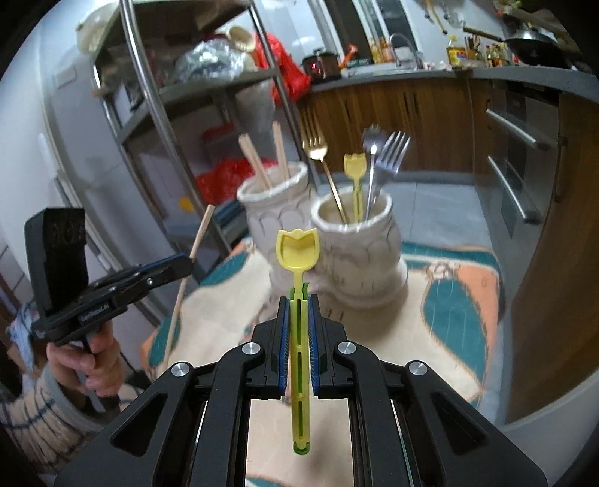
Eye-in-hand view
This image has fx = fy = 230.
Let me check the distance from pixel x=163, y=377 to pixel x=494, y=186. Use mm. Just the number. 1222
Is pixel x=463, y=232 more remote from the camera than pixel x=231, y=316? Yes.
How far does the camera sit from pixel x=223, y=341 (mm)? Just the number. 277
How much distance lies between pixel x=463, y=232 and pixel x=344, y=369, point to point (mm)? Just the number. 1230
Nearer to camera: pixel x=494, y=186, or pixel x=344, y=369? pixel x=344, y=369
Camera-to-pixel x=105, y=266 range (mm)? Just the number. 556
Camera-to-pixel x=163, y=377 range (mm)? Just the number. 58
